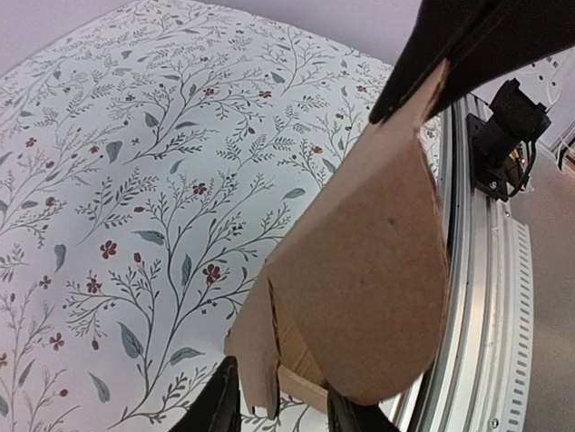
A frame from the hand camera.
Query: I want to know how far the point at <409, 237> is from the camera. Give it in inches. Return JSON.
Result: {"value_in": 1.6}
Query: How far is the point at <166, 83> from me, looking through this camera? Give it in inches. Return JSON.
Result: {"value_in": 14.7}
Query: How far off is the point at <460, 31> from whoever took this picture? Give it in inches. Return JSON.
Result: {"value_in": 2.1}
